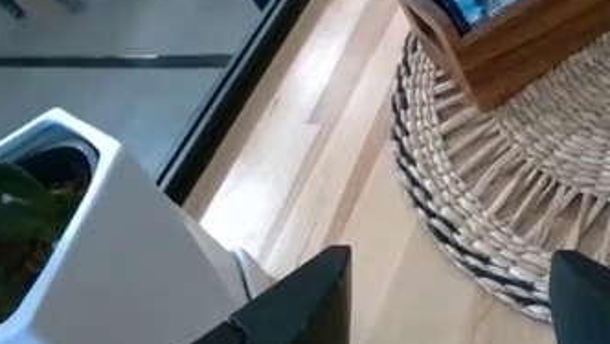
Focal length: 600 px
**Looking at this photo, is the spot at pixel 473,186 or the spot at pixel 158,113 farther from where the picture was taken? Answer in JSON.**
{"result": "spot at pixel 158,113"}

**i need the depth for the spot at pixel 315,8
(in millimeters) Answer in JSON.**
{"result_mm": 510}

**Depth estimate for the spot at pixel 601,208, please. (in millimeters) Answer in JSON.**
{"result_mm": 262}

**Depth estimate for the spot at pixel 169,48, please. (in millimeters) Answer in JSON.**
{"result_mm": 2651}

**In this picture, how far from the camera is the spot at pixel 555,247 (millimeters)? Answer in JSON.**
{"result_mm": 263}

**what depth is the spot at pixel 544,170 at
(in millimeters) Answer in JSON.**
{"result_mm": 290}

